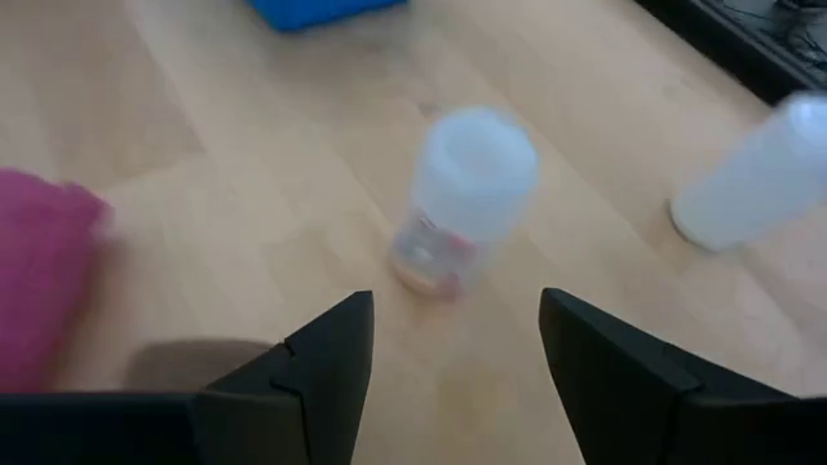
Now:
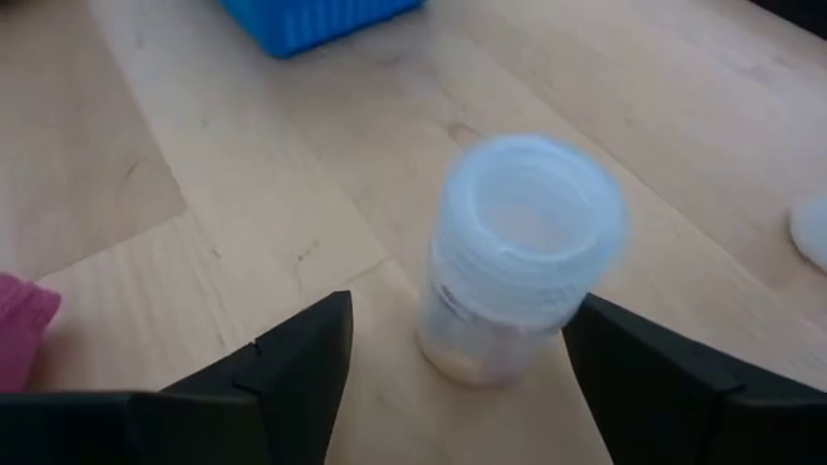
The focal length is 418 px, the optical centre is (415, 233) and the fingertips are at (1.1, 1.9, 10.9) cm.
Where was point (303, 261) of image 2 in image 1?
[301, 200]
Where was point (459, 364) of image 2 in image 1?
[424, 279]
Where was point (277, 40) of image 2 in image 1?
[282, 16]
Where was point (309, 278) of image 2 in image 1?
[307, 213]
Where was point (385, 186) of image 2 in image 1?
[369, 148]
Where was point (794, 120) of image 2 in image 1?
[686, 126]
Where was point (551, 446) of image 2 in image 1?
[488, 341]
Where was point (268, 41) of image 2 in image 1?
[273, 17]
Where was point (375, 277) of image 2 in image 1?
[360, 217]
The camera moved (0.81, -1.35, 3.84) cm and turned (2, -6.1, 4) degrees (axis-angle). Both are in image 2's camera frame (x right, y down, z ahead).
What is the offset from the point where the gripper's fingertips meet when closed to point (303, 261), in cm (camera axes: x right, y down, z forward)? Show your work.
Match in image 1: (301, 200)
Lens distortion: small
Without the rotation = (301, 200) rotated by (-2, 6.1, -4) degrees = (346, 222)
Parallax in x = 346 - 303 = 43 px
Pixels from centre = 346 - 415 = -69 px
Depth = (focal length · move right - pixels from centre · move ahead) / parallax = (418 · 0.81 - (-69) · 3.84) / 43 = (338.58 - (-264.96)) / 43 = 603.54 / 43 = 14.0 cm
Right of the camera = (x - centre x) · depth / focal length = (303 - 415) · 14.0 / 418 = -3.8 cm
Down from the camera = (y - centre y) · depth / focal length = (261 - 233) · 14.0 / 418 = 0.9 cm
Offset = (right, down, depth) - fingertips = (-3.8, 0.9, 14.0) - (1.1, 1.9, 10.9) = (-4.9, -1.0, 3.1) cm
Between the fingers? no
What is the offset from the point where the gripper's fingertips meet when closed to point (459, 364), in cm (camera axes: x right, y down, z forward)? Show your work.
Match in image 1: (424, 279)
Lens distortion: small
Without the rotation = (424, 279) rotated by (-2, 6.1, -4) degrees = (473, 292)
Parallax in y = 292 - 364 = -72 px
Pixels from centre = 292 - 233 = 59 px
Depth = (focal length · move down - pixels from centre · move ahead) / parallax = (418 · (-1.35) - 59 · 3.84) / (-72) = (-564.3 - 226.56) / (-72) = -790.86 / (-72) = 11.0 cm
Right of the camera = (x - centre x) · depth / focal length = (459 - 415) · 11.0 / 418 = 1.2 cm
Down from the camera = (y - centre y) · depth / focal length = (364 - 233) · 11.0 / 418 = 3.4 cm
Offset = (right, down, depth) - fingertips = (1.2, 3.4, 11.0) - (1.1, 1.9, 10.9) = (0.1, 1.5, 0.1) cm
Between the fingers? maybe
